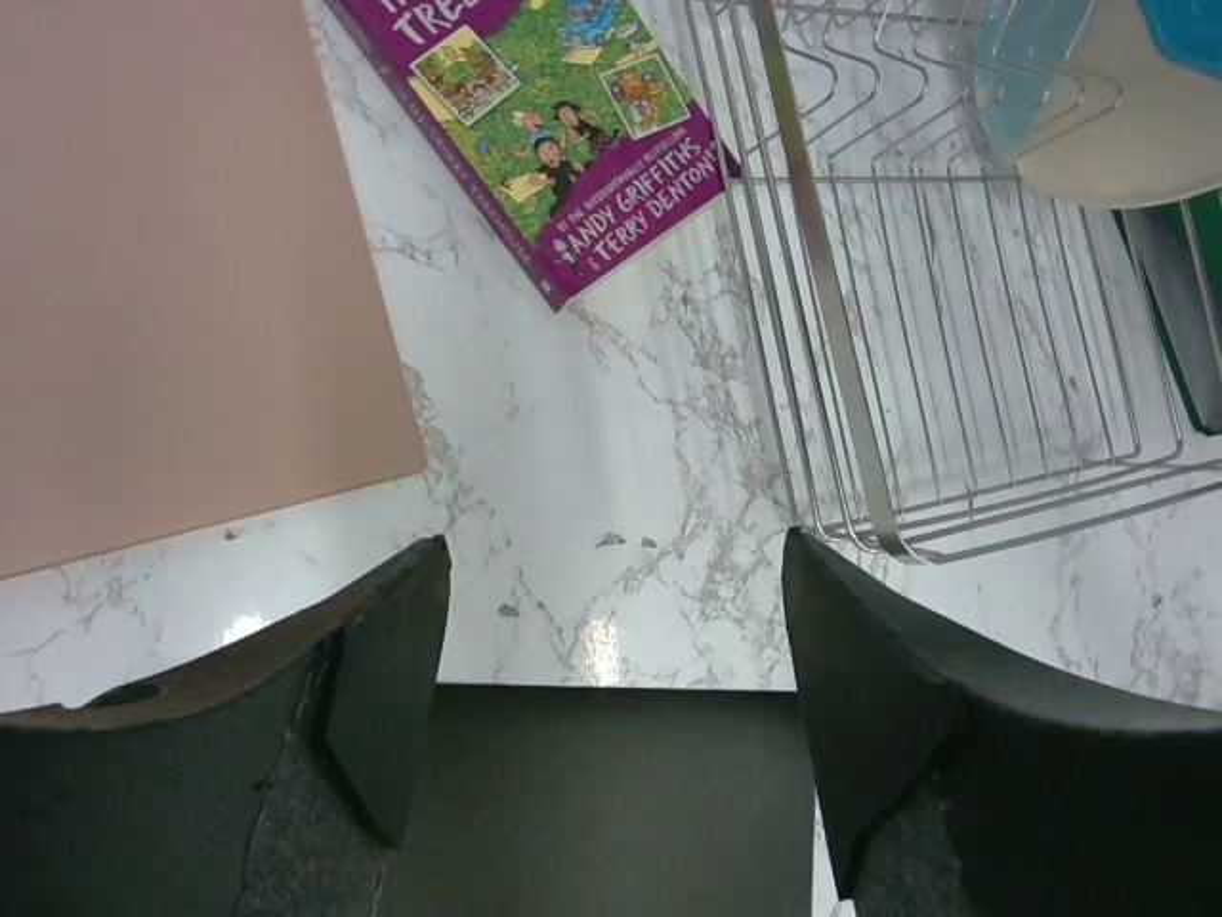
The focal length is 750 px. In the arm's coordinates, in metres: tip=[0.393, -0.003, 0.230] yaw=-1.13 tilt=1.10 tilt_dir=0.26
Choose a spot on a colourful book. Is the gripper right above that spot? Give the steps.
Colourful book: pixel (554, 106)
Going straight down, the gripper lands at: (466, 582)
Error right in the image ≈ 0.031 m
Error up in the image ≈ 0.234 m
Image right, in the arm's axes = (cos(yaw), sin(yaw)) = (cos(-1.13), sin(-1.13)) = (0.427, -0.904)
Image up, in the arm's axes = (-sin(yaw), cos(yaw)) = (0.904, 0.427)
Move = error right × image right + error up × image up = 0.031 × (0.427, -0.904) + 0.234 × (0.904, 0.427) = (0.225, 0.072) m
Goal = tip + move = (0.393, -0.003) + (0.225, 0.072) = (0.618, 0.069) m
Length of the move = √(0.225² + 0.072²) = 0.236 m
Lined up (within 0.02 m)? 0.236 ≥ 0.02, so no
